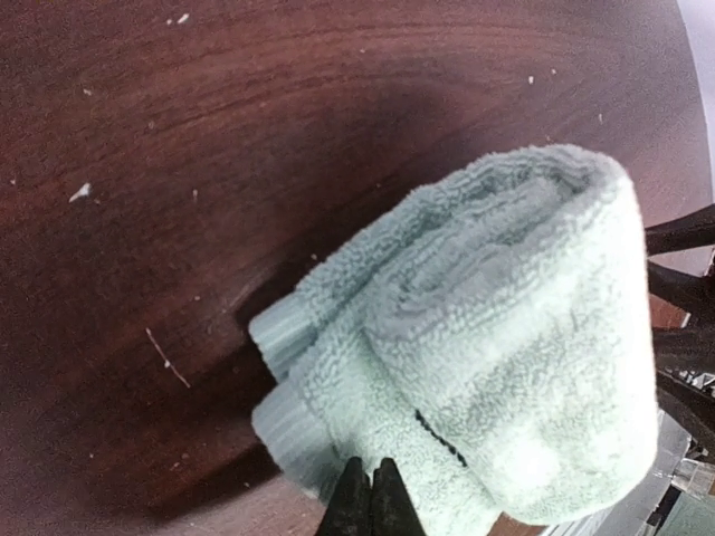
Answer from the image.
depth reading for the spot at pixel [397, 152]:
10.5 cm
more distant of the spot at pixel [513, 42] / the spot at pixel [447, 426]:
the spot at pixel [513, 42]
distance the spot at pixel [244, 207] to the spot at pixel [200, 78]:
3.4 cm
the spot at pixel [457, 423] depth value:
8.3 cm
spatial distance the spot at pixel [513, 42] to the spot at pixel [447, 426]:
14.3 cm
which nearer the spot at pixel [200, 78] vs the spot at pixel [348, 151]:
the spot at pixel [200, 78]
